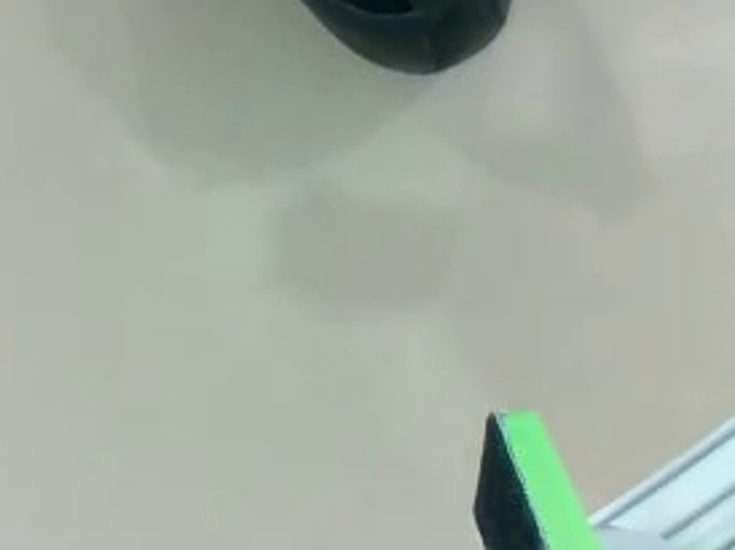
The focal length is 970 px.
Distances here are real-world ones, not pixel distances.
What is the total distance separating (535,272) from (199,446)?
0.509 feet

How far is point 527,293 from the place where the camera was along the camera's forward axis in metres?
0.387

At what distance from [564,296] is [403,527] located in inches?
4.55

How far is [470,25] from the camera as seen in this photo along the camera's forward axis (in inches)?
12.18

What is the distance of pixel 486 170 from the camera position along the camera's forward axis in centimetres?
38.1

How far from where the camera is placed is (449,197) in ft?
1.258

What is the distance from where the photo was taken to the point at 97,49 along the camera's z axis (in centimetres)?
38.2

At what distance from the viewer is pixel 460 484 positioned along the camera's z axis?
15.69 inches

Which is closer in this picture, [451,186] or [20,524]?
[451,186]

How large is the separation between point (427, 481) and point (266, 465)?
6.7 centimetres

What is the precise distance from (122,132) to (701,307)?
9.75 inches

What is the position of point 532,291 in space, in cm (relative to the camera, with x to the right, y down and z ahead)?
(6.6, 0.7, 38.7)

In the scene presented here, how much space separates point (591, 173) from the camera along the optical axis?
38.0 cm

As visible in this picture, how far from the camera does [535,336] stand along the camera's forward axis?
0.389 metres

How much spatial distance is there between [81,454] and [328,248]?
140 millimetres

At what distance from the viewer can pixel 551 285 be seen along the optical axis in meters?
0.386

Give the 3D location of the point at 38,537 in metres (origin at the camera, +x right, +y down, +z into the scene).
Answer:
(-0.144, 0.121, 0.412)

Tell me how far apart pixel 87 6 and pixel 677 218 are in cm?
25.6

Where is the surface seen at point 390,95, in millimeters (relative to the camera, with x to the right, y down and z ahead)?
(10, -70, 379)

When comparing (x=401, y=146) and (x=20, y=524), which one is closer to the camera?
(x=401, y=146)
